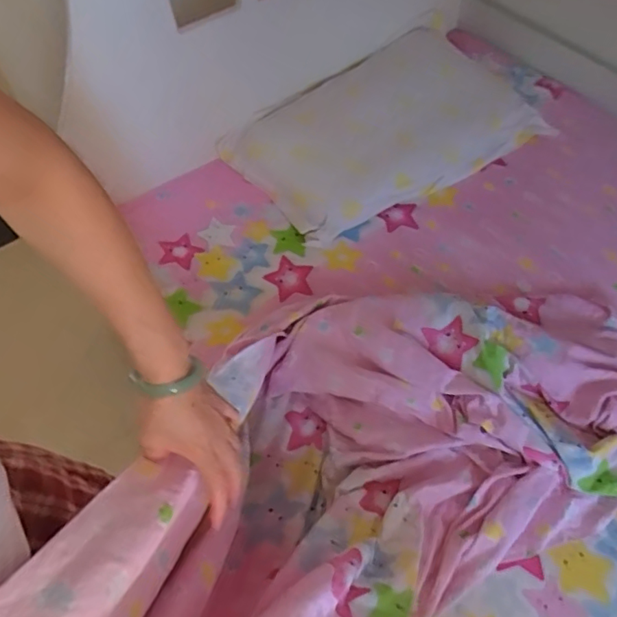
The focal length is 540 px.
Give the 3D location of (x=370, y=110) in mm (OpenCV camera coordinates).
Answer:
(142, -456, 1209)

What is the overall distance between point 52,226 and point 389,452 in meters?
0.657

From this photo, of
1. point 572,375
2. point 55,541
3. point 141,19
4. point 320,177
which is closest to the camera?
point 55,541

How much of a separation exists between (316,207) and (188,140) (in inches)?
13.70

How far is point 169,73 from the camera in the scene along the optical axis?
1111mm

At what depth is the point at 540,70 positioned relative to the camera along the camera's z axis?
134.9 cm

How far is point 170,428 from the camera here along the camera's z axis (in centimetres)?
50.6

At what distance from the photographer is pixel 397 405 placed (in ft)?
3.090

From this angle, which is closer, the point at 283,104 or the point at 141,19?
the point at 141,19

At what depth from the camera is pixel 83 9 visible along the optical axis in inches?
43.98

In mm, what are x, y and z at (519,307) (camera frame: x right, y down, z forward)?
(403, -2, 1021)

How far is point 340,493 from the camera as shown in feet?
2.741

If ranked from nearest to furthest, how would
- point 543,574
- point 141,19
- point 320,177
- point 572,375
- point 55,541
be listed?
point 55,541 → point 543,574 → point 572,375 → point 141,19 → point 320,177

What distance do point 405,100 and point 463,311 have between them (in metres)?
0.551

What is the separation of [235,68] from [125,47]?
0.241 meters

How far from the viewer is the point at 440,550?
823mm

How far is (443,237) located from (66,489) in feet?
2.884

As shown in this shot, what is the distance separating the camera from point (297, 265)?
1130 millimetres

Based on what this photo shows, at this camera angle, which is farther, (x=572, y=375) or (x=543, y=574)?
(x=572, y=375)

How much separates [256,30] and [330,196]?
0.404 meters

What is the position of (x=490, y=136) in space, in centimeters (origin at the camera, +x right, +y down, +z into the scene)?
(43.1, -40.8, 124.0)

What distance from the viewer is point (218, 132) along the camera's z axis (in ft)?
4.108

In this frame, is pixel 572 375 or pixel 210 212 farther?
pixel 210 212
